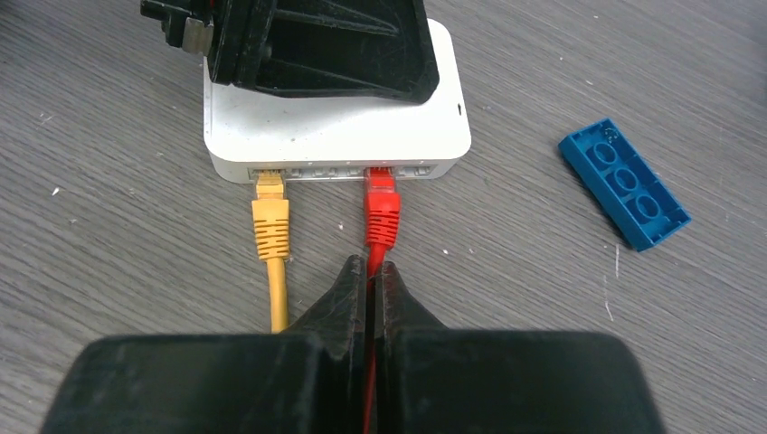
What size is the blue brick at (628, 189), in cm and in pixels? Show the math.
True span ≈ 6.5 cm
Edge pixels: (583, 129), (665, 237)
Span in pixels = √((665 - 583)² + (237 - 129)²) = 136 px
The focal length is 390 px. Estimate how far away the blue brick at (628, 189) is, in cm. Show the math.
Distance from the camera = focal length × true span / span in pixels = 390 × 6.5 / 136 = 18.6 cm
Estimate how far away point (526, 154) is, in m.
0.198
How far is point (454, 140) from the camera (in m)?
0.161
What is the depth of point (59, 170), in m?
0.144
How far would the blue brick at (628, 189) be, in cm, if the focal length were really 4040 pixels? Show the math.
Distance from the camera = focal length × true span / span in pixels = 4040 × 6.5 / 136 = 193.1 cm
